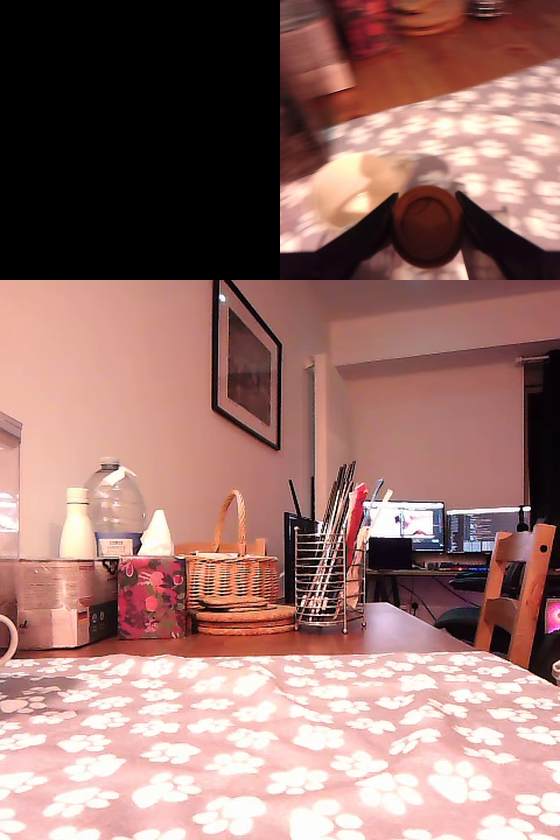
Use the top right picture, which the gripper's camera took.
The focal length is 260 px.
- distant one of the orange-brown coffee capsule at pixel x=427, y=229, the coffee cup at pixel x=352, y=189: The coffee cup
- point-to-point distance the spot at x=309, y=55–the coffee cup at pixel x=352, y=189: 0.226 m
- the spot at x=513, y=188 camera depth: 0.307 m
